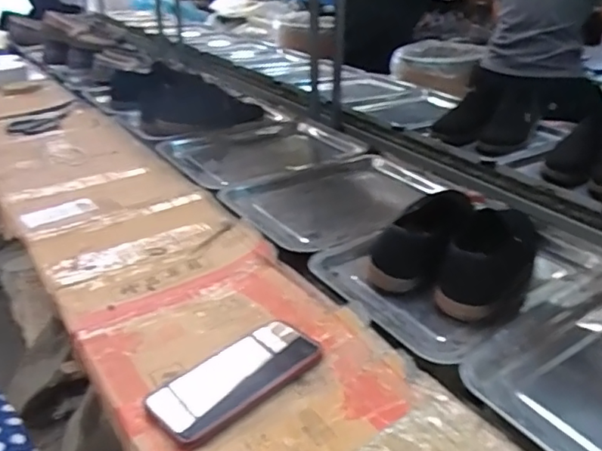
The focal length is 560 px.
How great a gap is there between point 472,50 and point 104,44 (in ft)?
5.209

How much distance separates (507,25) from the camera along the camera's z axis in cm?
210.1

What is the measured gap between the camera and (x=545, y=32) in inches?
77.44

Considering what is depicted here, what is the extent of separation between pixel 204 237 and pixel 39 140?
610mm

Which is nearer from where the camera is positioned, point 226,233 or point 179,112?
point 226,233

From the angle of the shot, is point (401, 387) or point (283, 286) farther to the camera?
point (283, 286)

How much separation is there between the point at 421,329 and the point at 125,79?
4.425 ft

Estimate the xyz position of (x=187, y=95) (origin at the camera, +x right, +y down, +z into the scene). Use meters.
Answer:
(-0.315, -0.370, 1.625)

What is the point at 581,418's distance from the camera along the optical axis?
1.723 ft

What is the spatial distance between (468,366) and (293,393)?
0.180 metres

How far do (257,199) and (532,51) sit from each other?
1549 millimetres

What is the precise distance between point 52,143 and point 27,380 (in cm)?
49.2

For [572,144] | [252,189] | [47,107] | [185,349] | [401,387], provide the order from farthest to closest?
[47,107] > [572,144] > [252,189] > [185,349] > [401,387]

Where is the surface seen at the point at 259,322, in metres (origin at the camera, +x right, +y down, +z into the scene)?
(-0.047, 0.112, 0.669)

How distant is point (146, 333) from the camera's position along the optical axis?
66.7cm

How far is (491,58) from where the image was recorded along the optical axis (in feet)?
7.313

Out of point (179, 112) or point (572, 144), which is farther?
point (179, 112)

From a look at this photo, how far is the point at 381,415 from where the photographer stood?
0.534 meters

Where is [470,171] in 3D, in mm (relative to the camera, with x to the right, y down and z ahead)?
(371, -117, 1184)

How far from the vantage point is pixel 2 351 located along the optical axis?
70.68 inches

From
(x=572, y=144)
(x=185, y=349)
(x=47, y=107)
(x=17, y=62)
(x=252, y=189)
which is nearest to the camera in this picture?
(x=185, y=349)

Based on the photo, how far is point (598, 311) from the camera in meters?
0.668

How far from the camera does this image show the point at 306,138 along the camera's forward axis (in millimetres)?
1363
